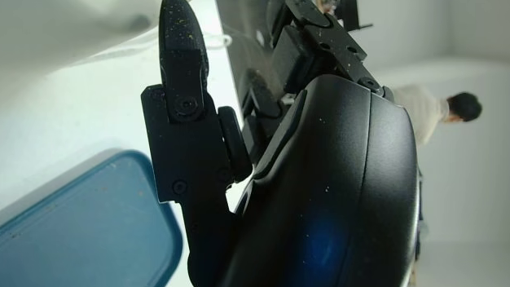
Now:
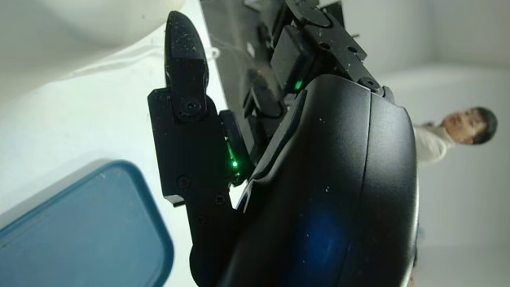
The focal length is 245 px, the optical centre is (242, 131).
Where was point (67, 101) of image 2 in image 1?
[77, 88]
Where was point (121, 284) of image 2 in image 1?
[131, 274]
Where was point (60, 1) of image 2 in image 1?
out of view
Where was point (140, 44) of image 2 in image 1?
[151, 29]
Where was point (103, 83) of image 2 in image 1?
[113, 70]
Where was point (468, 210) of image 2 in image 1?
[474, 207]
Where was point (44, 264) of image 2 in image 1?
[54, 255]
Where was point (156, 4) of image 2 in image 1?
out of view
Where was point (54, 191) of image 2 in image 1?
[64, 180]
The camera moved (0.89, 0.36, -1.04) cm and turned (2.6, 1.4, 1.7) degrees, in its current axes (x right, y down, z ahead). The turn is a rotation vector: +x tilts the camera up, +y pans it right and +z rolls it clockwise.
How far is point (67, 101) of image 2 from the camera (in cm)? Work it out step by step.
Match in image 1: (77, 88)
Lens distortion: small
Without the rotation = (77, 88) rotated by (-2.6, -1.4, -1.7) degrees = (68, 104)
Disparity in y = 104 - 101 = 3 px, too small to triangulate
Depth: about 23.3 cm
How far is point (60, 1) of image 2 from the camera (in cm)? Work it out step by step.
Match in image 1: out of view, so can't triangulate
Depth: about 8.0 cm
